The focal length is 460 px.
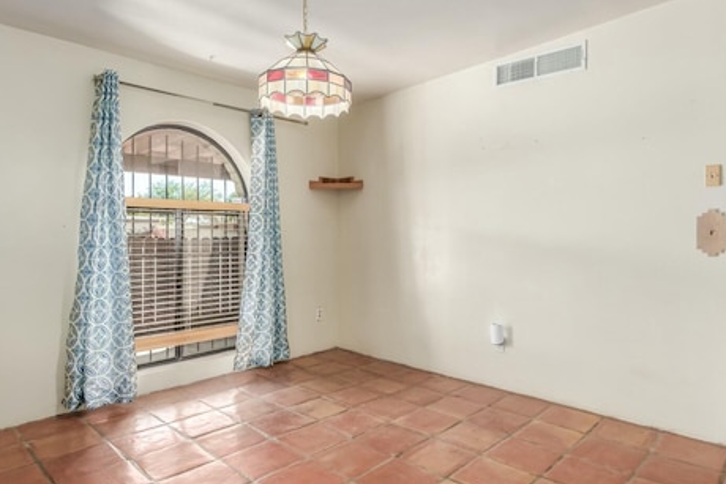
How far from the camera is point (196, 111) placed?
4.07 metres

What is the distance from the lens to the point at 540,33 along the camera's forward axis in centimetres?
320

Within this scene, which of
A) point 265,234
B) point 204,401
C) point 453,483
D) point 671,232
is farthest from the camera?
point 265,234

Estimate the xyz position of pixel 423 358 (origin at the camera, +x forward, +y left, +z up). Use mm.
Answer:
(4332, -578, -1096)

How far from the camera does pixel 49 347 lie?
11.0 ft

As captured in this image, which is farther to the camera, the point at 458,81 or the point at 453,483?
the point at 458,81

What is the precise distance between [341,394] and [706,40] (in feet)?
11.3

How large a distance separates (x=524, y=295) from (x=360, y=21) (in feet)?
7.65

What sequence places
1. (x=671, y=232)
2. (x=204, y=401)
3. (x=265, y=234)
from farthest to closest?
(x=265, y=234) → (x=204, y=401) → (x=671, y=232)

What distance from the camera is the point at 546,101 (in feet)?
11.1

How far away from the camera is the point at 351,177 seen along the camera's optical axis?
5.00 m

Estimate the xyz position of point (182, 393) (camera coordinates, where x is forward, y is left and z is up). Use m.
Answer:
(3.81, 1.46, -1.23)

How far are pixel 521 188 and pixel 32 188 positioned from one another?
3555mm

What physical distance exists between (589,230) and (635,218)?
30 cm

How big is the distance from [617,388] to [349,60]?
10.2 feet

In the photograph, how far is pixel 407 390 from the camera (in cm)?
379

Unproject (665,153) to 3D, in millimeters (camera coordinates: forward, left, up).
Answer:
(2821, -1901, 556)

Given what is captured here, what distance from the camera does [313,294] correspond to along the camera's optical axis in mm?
4960

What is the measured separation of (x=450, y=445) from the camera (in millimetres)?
2790

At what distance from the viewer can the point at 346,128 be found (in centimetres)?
505

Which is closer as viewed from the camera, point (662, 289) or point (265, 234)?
point (662, 289)

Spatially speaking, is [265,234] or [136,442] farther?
[265,234]

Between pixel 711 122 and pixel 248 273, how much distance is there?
3672mm
